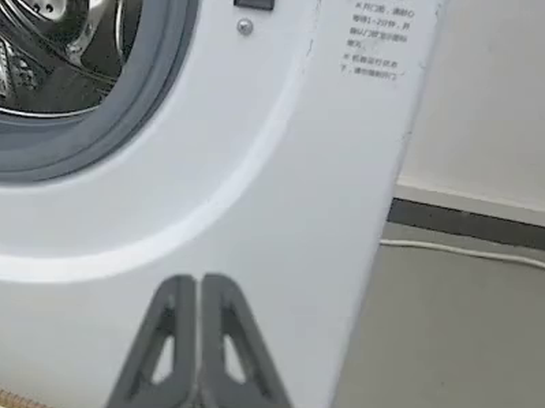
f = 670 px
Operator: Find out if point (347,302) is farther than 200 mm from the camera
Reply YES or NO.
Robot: YES
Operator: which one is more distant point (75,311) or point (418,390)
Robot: Point (418,390)
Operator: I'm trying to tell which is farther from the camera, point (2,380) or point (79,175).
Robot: Point (2,380)
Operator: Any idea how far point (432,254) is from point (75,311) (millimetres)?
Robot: 618 mm
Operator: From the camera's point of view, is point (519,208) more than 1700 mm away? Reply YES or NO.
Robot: NO
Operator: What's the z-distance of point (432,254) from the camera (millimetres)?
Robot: 993 mm
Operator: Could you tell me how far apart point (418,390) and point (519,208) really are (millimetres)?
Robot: 331 mm
